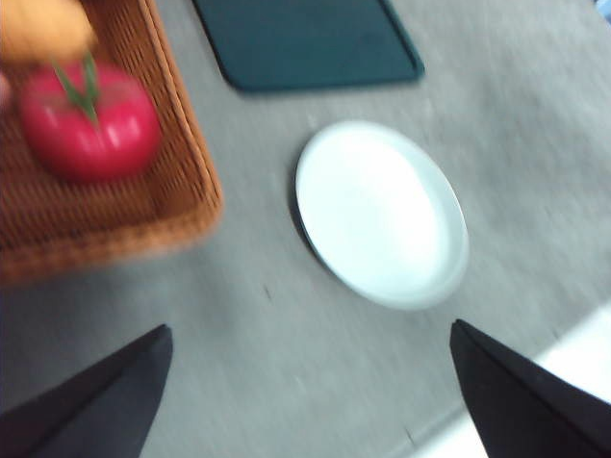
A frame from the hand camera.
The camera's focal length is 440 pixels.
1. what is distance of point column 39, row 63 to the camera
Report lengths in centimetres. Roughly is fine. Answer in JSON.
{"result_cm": 32}
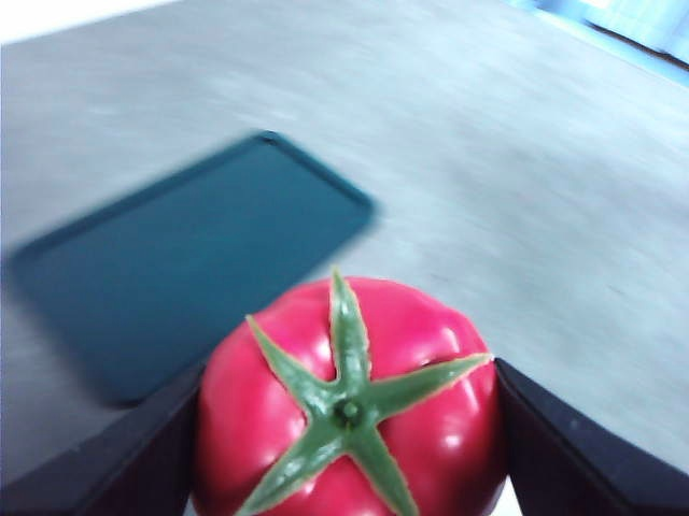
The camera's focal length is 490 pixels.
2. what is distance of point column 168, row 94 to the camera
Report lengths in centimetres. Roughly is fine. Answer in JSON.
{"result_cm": 52}
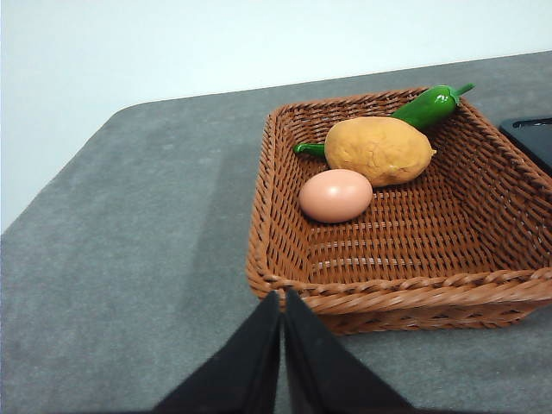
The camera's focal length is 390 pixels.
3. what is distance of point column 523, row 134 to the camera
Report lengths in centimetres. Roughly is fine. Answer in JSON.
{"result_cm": 43}
